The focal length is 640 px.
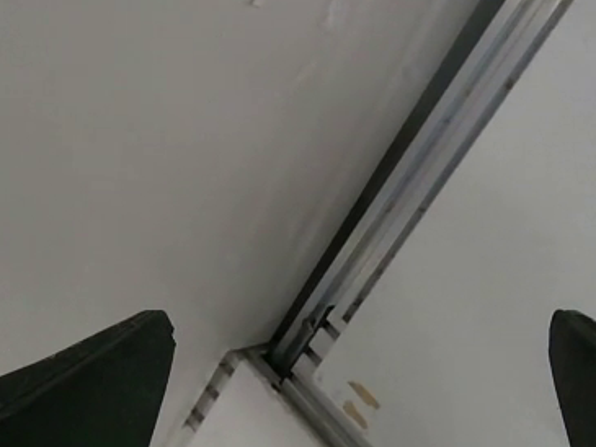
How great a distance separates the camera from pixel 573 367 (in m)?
0.123

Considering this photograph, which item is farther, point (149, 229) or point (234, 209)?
point (234, 209)

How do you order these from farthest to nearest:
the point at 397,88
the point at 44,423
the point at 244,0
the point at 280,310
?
1. the point at 280,310
2. the point at 397,88
3. the point at 244,0
4. the point at 44,423

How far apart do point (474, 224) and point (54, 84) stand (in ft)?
0.886

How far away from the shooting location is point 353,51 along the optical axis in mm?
420

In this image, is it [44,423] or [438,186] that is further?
[438,186]

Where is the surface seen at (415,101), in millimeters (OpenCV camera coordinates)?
(96, -98, 515)

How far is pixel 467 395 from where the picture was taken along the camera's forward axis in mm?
429

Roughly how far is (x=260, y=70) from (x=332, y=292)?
21.7 centimetres

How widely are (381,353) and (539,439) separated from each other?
5.13 inches

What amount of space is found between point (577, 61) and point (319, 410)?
32.4cm

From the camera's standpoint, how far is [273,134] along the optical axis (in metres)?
0.419

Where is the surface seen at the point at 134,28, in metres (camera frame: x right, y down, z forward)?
(-0.072, -0.087, 0.302)

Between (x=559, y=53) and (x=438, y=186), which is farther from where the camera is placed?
(x=438, y=186)

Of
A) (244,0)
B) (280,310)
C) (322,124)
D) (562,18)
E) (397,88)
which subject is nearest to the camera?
(244,0)

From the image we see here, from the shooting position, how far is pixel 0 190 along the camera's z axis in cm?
31.0

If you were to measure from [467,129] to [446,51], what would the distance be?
0.088m

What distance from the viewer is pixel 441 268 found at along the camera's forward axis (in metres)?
0.444

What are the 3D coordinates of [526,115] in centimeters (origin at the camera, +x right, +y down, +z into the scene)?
(15.1, -7.2, 41.0)

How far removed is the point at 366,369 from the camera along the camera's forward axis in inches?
18.92

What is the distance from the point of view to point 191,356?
1.739 feet

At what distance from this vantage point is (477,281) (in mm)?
427

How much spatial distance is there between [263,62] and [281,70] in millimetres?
18
